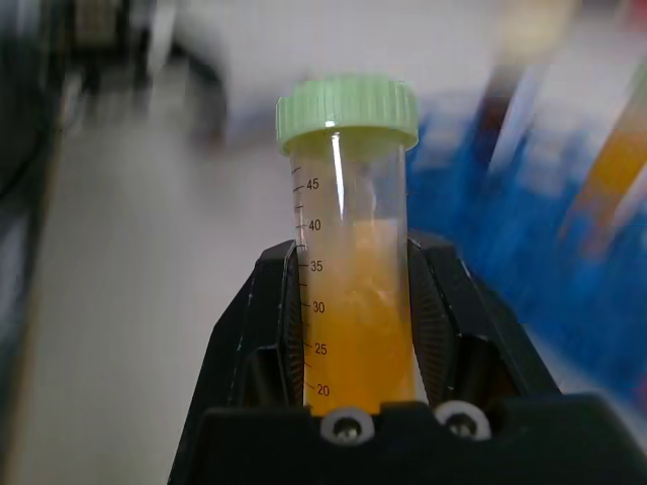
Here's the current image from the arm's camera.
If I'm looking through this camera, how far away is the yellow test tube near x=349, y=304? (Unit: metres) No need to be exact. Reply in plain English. The range from the camera to the yellow test tube near x=349, y=304 is 0.09 meters.
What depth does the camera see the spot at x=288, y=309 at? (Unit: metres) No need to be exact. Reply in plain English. The spot at x=288, y=309 is at a depth of 0.08 meters.
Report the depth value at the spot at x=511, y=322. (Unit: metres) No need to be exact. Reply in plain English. The spot at x=511, y=322 is at a depth of 0.07 meters.
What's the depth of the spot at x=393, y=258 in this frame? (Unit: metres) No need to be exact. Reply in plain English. The spot at x=393, y=258 appears at a camera distance of 0.09 meters.
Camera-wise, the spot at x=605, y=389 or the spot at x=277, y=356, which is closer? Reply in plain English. Measured from the camera, the closer of the spot at x=605, y=389 and the spot at x=277, y=356 is the spot at x=277, y=356.
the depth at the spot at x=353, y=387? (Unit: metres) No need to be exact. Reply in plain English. The range from the camera to the spot at x=353, y=387 is 0.09 meters.
